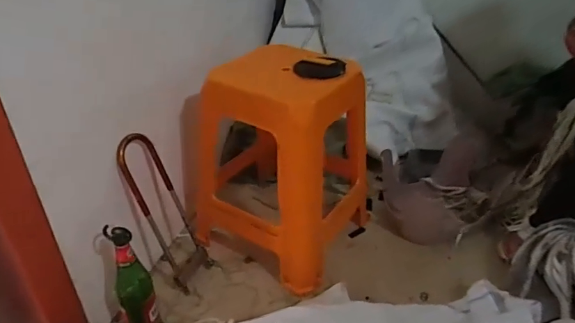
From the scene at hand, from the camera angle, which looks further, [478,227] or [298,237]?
[478,227]

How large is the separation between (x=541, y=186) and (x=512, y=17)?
51.9 centimetres

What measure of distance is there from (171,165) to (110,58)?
0.301 m

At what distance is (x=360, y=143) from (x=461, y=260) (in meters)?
0.422

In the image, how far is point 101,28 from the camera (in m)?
1.054

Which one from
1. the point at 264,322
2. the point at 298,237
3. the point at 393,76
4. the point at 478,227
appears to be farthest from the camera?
the point at 393,76

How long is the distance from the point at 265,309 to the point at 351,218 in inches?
13.82

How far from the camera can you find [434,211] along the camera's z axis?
115.6 cm

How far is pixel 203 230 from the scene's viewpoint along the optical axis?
114.7 cm

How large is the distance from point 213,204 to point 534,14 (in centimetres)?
99.5

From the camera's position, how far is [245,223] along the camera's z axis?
1.011 m

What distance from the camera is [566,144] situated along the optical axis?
3.294 ft

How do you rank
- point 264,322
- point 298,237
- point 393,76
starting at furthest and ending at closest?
point 393,76, point 298,237, point 264,322

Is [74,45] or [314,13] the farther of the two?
[314,13]

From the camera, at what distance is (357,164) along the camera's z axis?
3.621 ft

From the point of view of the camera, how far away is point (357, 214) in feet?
3.894

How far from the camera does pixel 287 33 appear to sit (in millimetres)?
1480

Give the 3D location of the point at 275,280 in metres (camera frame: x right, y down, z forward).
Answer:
(-0.029, 0.289, 1.043)

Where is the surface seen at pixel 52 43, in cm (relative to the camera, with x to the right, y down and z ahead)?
(-57.5, -28.9, 105.5)

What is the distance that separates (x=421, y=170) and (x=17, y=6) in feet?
3.999

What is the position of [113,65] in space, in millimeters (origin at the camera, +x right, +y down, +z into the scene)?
(-426, -237, 1057)

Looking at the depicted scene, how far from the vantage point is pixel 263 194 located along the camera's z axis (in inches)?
51.19
